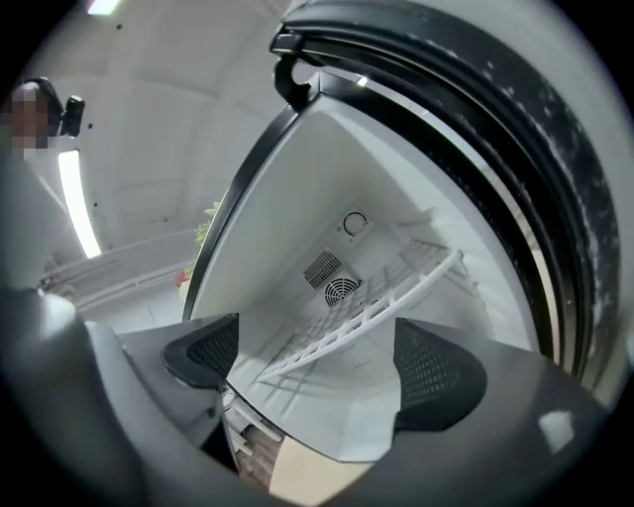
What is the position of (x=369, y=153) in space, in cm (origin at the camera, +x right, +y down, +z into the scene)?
(3.9, -7.1, 9.5)

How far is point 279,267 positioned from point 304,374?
257 mm

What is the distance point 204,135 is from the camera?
1749mm

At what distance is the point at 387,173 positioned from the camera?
0.335 ft

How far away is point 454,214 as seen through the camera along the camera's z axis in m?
0.069

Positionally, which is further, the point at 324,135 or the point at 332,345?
the point at 332,345

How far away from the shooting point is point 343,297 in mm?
314

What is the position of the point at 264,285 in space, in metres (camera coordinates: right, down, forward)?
(-0.122, 0.081, 0.333)

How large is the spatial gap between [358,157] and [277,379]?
0.388m

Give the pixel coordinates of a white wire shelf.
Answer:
(369, 306)

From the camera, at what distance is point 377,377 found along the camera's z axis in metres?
0.311

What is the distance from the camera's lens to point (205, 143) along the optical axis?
186.8cm

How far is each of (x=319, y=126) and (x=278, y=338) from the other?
0.391 metres

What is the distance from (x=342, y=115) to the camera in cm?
8.2

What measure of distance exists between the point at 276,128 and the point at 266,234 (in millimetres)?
115

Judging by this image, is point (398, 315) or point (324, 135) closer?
point (324, 135)

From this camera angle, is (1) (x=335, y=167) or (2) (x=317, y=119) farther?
(1) (x=335, y=167)

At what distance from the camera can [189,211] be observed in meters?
2.584
